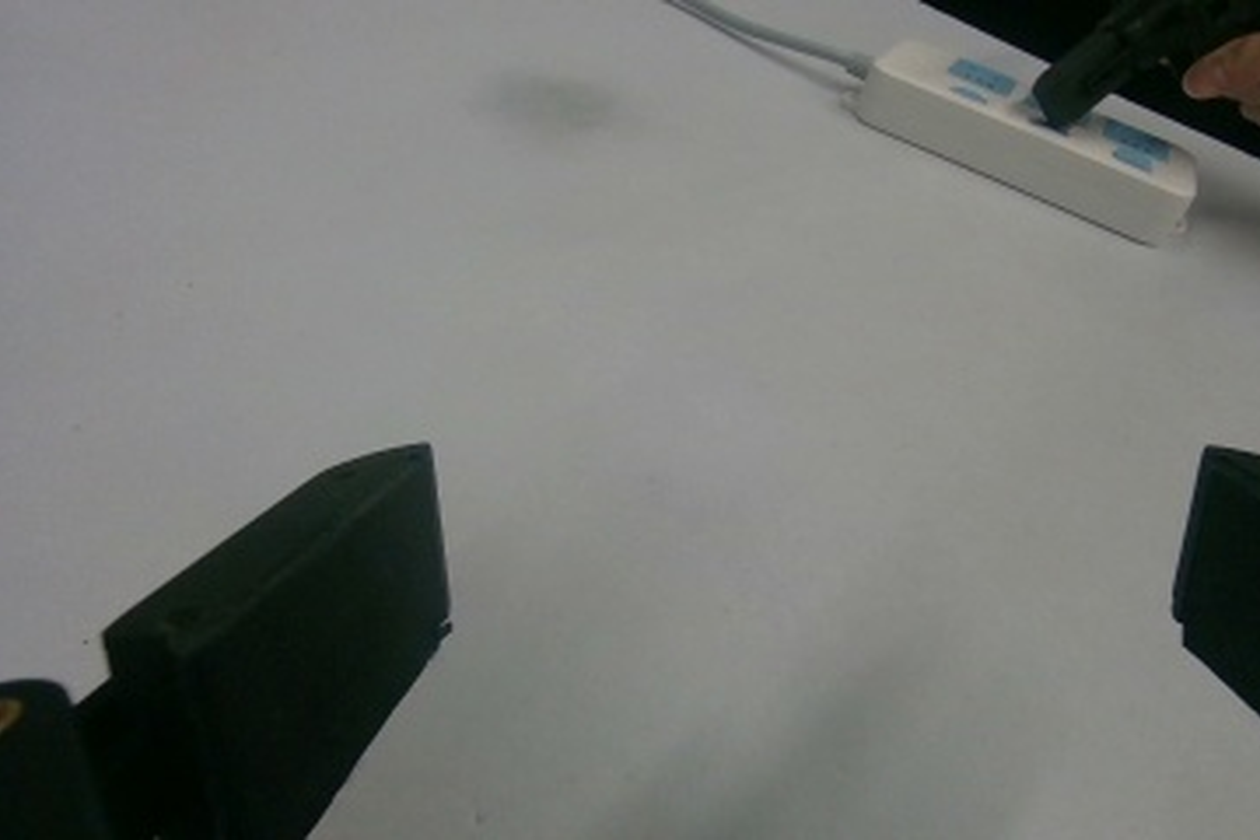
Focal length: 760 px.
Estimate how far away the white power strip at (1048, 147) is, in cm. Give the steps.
Physical span: about 16.4 cm
Opposite edges: (869, 72), (1189, 206)
Apparent span = sqrt((1189 - 869)^2 + (206 - 72)^2) = 347 px
Depth = focal length * physical span / apparent span = 760 * 16.4 / 347 = 35.9 cm
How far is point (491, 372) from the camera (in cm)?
21.0
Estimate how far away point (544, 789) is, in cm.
13.8
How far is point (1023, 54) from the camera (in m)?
0.542
